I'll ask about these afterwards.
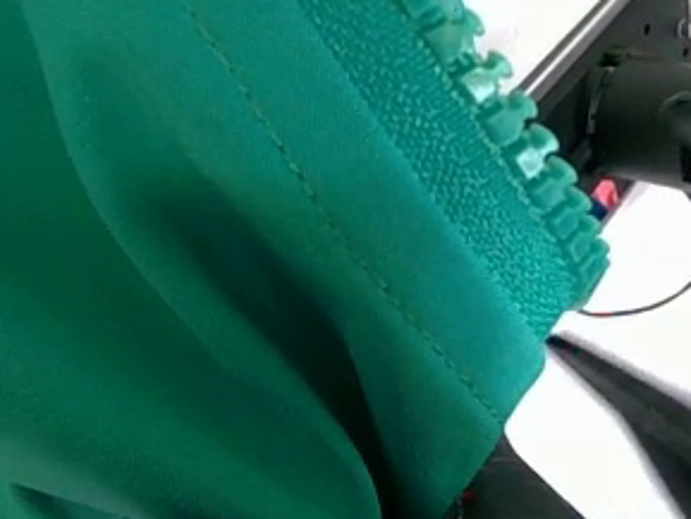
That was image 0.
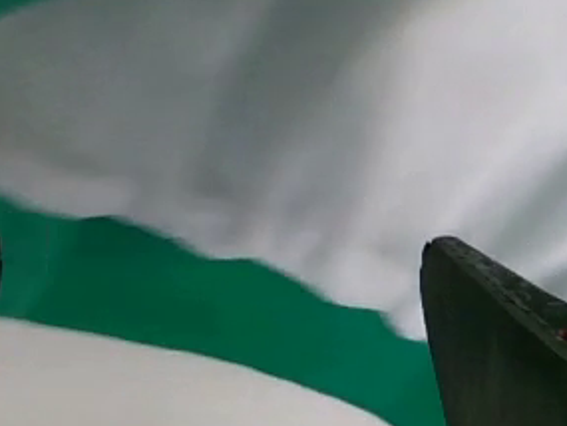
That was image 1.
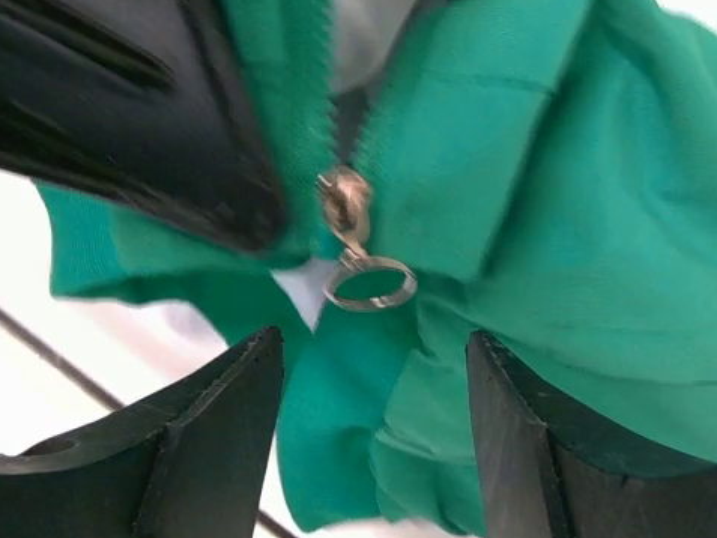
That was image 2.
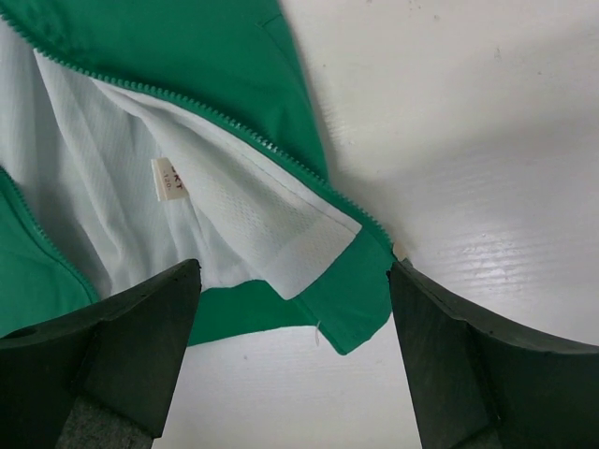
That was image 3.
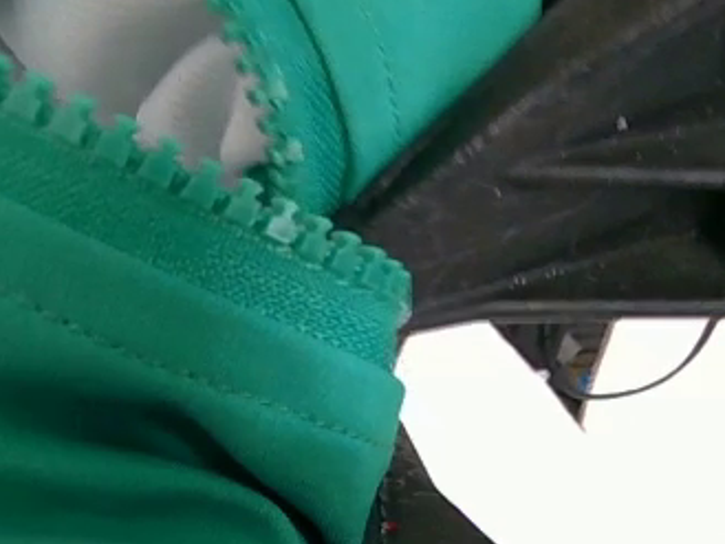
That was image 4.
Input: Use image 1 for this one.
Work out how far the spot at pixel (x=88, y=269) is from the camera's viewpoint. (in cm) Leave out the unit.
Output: 20.8
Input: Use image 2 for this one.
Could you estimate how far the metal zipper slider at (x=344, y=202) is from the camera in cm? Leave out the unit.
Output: 12.1
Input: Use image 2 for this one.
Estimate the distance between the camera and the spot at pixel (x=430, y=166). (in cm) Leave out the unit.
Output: 12.6
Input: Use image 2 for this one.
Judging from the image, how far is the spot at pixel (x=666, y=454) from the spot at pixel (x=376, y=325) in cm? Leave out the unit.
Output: 12.8
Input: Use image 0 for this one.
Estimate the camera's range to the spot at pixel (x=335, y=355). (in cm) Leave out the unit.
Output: 8.4
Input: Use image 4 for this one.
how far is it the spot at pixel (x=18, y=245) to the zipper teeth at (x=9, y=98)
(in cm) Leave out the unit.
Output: 1.3
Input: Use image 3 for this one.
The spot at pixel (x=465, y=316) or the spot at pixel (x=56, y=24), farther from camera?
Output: spot at pixel (x=56, y=24)
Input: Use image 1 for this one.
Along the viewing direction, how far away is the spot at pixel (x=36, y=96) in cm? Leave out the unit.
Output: 16.8
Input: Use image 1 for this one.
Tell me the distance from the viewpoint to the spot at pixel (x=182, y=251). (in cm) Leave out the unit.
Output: 21.7
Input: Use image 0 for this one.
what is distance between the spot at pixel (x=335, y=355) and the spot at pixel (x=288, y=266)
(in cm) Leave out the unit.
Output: 0.9
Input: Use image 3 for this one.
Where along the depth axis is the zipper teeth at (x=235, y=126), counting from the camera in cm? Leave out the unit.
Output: 19.6
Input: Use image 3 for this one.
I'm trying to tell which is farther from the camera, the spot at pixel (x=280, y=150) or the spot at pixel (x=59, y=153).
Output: spot at pixel (x=59, y=153)
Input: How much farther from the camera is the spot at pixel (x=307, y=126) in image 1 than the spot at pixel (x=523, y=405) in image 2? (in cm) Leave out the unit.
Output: 11.2
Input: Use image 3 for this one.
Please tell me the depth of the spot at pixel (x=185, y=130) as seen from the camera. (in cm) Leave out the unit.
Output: 20.1
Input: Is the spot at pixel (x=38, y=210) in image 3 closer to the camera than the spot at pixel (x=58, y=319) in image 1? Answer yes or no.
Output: No
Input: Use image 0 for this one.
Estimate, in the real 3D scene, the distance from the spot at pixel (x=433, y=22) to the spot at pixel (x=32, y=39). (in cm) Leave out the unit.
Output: 3.4
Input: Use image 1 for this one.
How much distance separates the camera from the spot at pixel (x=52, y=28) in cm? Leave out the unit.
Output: 15.9
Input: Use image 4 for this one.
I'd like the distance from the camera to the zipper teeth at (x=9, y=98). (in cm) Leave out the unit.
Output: 7.6
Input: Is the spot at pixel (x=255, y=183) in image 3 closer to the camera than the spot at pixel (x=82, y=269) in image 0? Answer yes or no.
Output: No
